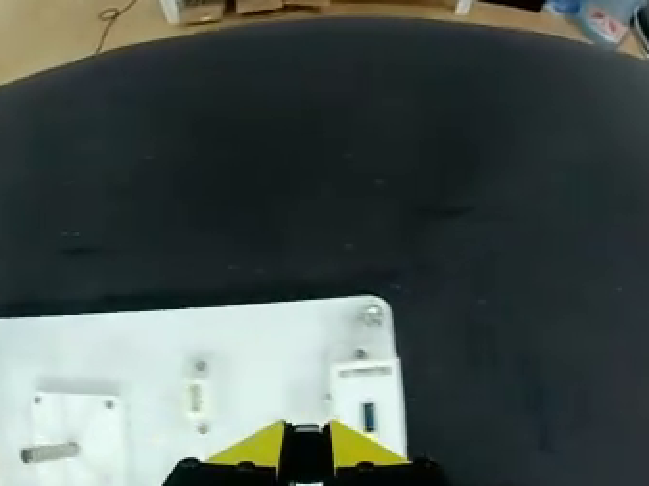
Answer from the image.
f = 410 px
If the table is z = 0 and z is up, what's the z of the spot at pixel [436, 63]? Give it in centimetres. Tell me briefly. It's 0.0 centimetres up.
